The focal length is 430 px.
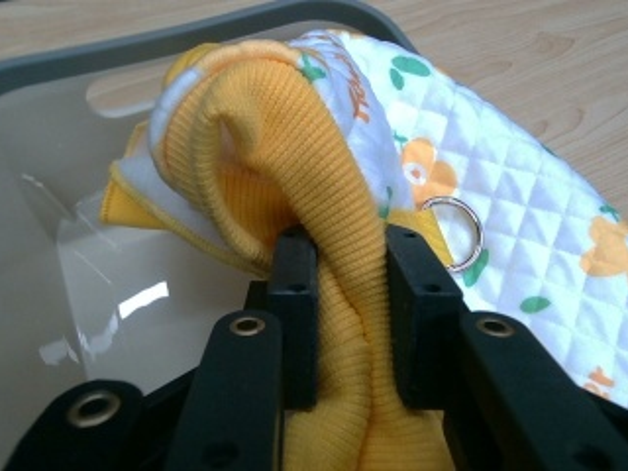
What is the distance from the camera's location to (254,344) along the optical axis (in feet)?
0.214

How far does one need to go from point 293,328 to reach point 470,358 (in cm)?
3.0

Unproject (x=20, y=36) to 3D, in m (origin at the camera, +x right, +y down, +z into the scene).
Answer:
(-0.201, -0.136, 0.284)

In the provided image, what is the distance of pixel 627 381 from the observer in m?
0.123

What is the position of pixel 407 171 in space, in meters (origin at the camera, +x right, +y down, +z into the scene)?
(0.033, -0.023, 0.152)

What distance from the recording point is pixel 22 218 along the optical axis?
0.623 feet

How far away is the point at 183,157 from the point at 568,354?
0.398 feet

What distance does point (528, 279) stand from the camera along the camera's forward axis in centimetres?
14.2

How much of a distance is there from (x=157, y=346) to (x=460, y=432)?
167 millimetres

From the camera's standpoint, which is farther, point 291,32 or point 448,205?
point 291,32

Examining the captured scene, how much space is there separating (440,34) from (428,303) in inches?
12.34

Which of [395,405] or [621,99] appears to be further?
[621,99]

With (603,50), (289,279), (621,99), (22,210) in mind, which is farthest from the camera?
(603,50)

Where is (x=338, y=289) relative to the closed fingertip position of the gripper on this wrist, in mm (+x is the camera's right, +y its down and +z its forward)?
(-2, 4, -18)

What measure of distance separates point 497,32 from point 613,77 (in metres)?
0.093

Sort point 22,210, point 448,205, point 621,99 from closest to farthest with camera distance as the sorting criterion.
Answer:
point 448,205 < point 22,210 < point 621,99

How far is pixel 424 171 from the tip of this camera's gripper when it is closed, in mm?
60

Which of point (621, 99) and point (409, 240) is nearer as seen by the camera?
point (409, 240)

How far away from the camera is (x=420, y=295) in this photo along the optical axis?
7.5cm

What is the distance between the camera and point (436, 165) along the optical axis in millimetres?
154

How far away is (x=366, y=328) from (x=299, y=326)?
0.070 ft

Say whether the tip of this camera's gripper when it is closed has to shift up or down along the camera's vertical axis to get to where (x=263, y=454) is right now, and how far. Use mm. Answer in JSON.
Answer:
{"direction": "down", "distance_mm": 17}

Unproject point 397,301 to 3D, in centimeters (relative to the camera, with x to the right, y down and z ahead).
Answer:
(1.7, 1.3, 8.5)

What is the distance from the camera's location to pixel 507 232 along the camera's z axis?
14.9 centimetres

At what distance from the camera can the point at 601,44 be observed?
1.127ft

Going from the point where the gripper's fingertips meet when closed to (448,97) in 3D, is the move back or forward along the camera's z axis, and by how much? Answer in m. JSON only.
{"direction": "forward", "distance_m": 0.047}

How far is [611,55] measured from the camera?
33.8cm
